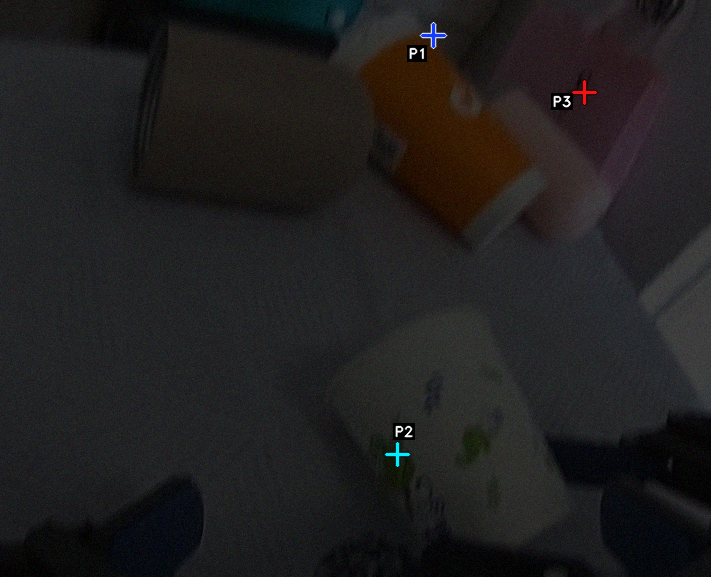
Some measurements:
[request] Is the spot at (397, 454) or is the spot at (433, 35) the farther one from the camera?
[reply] The spot at (433, 35).
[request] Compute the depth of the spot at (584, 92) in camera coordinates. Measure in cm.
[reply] 94.0cm.
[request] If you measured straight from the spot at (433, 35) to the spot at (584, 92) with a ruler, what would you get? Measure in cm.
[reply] 38.2cm.
